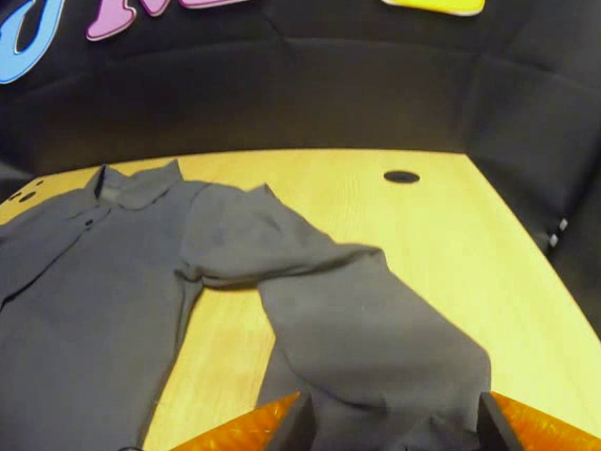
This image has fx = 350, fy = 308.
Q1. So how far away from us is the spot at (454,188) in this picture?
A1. 46 centimetres.

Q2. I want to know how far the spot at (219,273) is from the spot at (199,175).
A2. 34 centimetres.

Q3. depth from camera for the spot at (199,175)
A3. 57 centimetres.

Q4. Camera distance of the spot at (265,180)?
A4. 52 centimetres.

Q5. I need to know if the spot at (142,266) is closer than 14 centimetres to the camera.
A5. No.

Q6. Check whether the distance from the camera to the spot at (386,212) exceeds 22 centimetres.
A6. Yes.

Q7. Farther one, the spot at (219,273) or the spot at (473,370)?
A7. The spot at (219,273).

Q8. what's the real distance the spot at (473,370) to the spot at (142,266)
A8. 32 centimetres.

